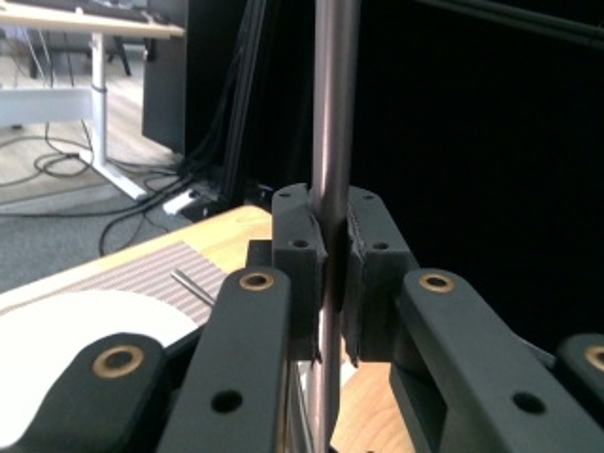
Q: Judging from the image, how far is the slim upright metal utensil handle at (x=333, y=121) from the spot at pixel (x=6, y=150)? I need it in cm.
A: 247.2
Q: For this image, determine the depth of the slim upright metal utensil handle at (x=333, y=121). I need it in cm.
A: 8.7
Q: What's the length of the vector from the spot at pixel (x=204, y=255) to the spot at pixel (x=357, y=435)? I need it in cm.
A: 30.4
